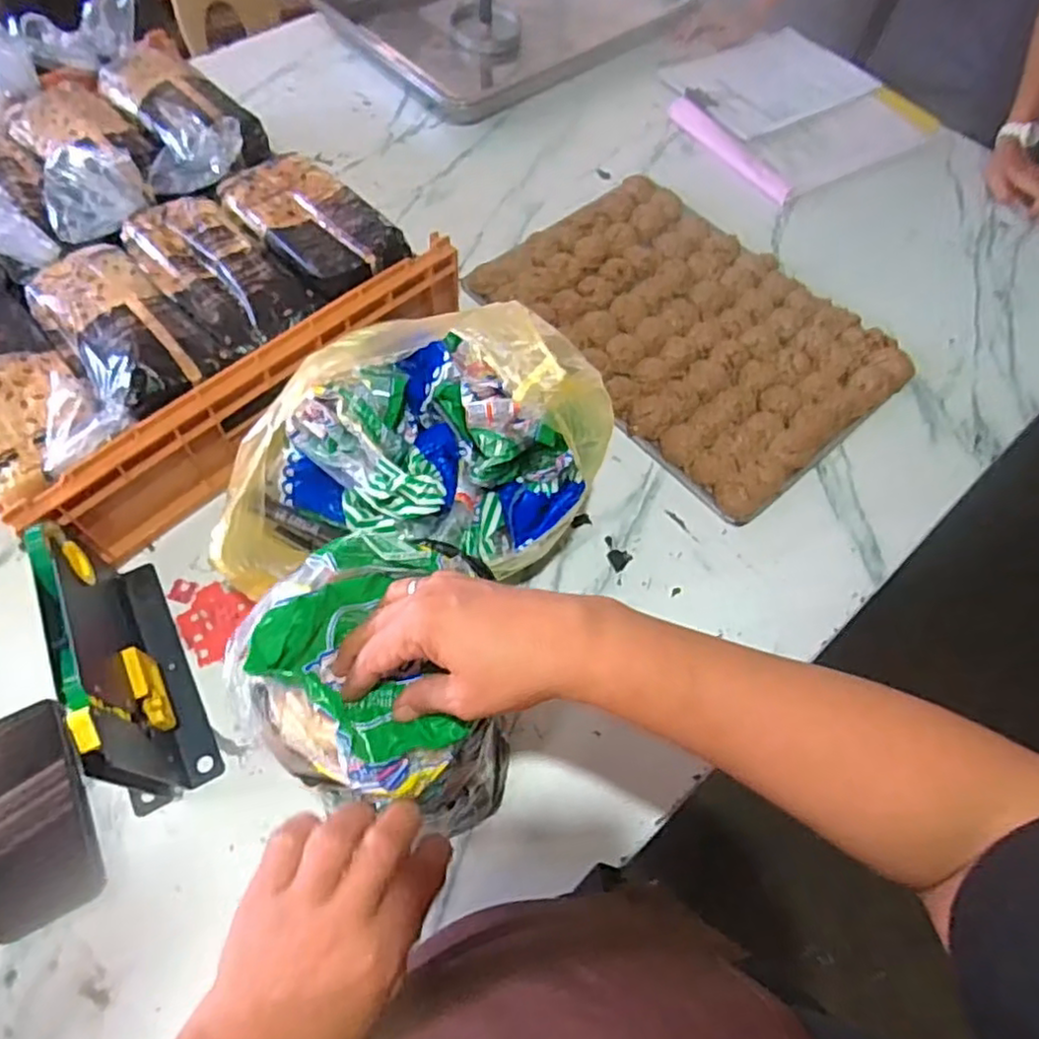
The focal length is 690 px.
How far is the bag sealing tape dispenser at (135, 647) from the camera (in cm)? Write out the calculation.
Edges: (52, 524), (150, 795)
Real size ≈ 22.6 cm
Size in pixels = sqrt((150 - 52)^2 + (795 - 524)^2) = 288 px
Depth = focal length * real size / size in pixels = 690 * 22.6 / 288 = 54.1 cm
